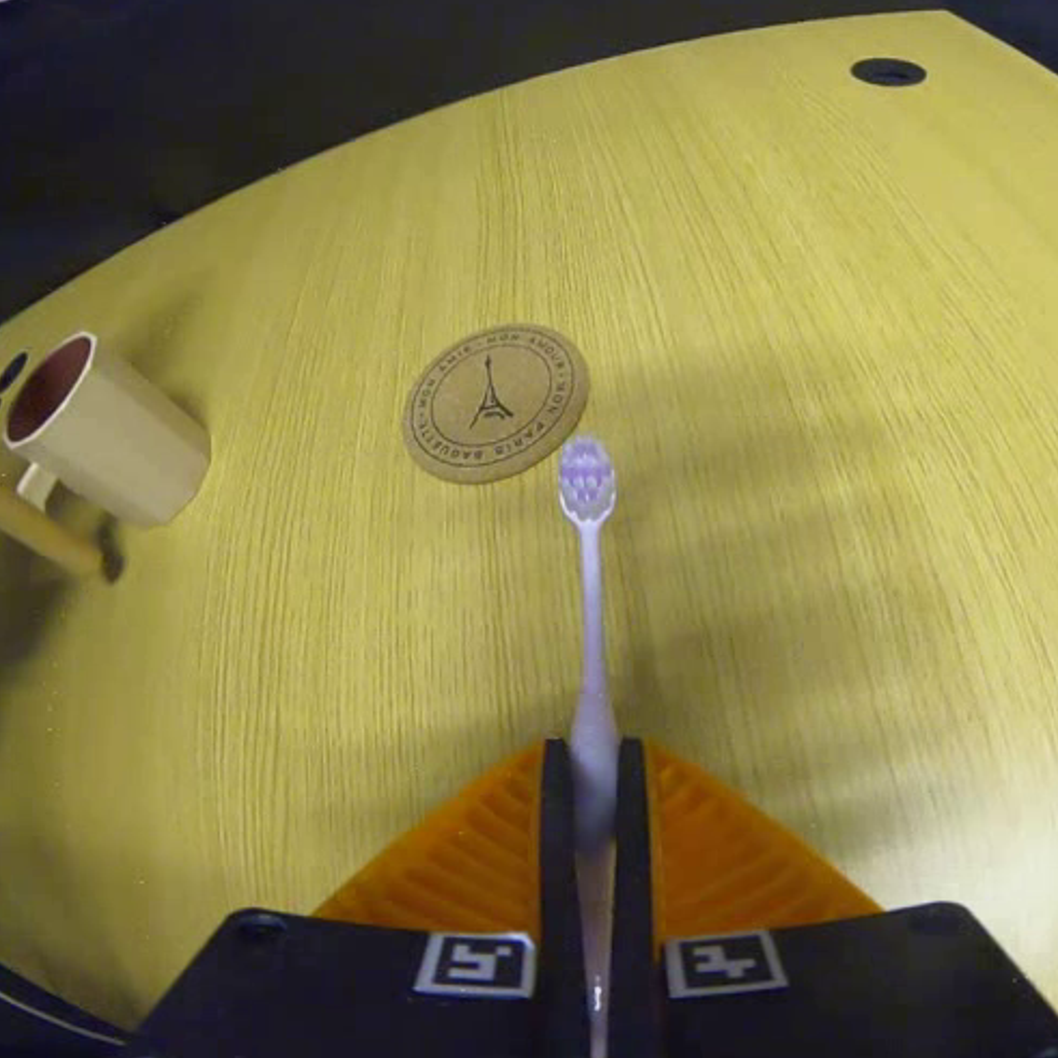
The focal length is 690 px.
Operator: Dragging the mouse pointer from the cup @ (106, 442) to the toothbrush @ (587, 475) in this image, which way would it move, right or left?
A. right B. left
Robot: A
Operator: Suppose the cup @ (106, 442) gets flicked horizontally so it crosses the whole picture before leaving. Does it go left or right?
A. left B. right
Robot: B
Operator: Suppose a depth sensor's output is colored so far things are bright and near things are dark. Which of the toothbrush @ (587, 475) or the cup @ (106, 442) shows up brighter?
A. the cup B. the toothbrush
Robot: A
